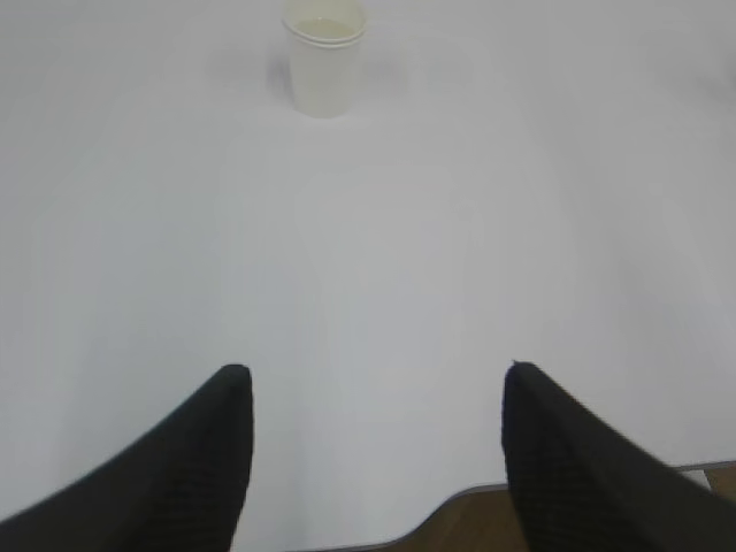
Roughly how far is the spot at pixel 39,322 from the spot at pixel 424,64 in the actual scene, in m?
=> Close to 0.425 m.
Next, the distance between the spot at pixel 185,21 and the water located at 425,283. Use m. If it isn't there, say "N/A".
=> N/A
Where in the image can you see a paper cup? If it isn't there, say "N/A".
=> 326,59
